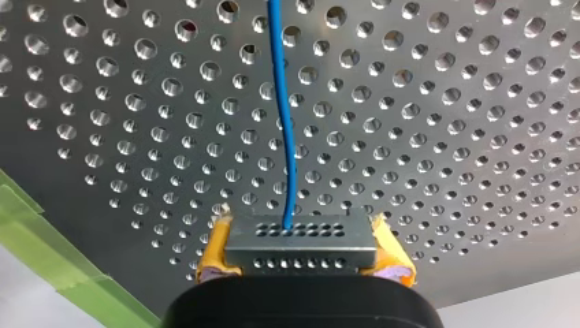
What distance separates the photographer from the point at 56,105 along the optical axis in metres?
0.194

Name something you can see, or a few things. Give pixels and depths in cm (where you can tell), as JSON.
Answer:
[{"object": "grey connector", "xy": [301, 239], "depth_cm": 11.4}, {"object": "blue cable", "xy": [286, 130]}]

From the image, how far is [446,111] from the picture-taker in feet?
0.690

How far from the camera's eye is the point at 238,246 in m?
0.112

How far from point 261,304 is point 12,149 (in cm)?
19.2

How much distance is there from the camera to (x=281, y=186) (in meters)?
0.239

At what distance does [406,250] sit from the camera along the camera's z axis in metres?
0.284

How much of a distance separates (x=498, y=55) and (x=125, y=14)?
6.52 inches

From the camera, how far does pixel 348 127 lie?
213 mm

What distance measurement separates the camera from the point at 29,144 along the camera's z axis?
8.16 inches

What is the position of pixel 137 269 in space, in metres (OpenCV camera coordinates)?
(-0.104, 0.064, 0.279)

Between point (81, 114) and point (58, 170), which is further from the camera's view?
point (58, 170)

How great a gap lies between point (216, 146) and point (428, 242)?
6.33 inches

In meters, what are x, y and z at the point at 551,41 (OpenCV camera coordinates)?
(0.120, -0.062, 0.190)

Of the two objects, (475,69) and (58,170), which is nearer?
(475,69)

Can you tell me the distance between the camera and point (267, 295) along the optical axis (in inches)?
3.13

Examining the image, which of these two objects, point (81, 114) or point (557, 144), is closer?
point (81, 114)

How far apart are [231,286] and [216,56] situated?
0.127 metres
